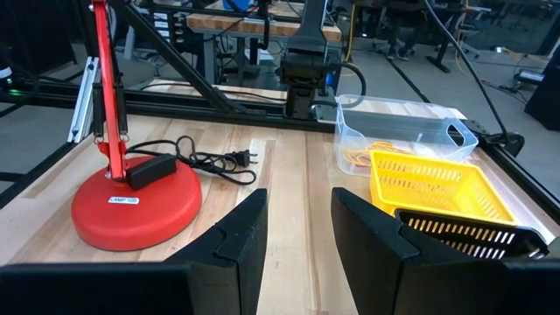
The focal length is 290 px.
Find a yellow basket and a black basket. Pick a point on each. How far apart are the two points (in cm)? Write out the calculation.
Yellow basket: pixel (429, 185), depth ≈ 41.2 cm
Black basket: pixel (491, 241), depth ≈ 31.8 cm
Difference across the image ≈ 5.8 cm
Depth difference = 41.2 - 31.8 = 9.4 cm
Distance = sqrt(difference across the image^2 + depth difference^2) = sqrt(5.8^2 + 9.4^2) = 11.0 cm
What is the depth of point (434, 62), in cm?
398.5
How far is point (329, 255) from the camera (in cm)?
32.4
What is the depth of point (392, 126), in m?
0.569
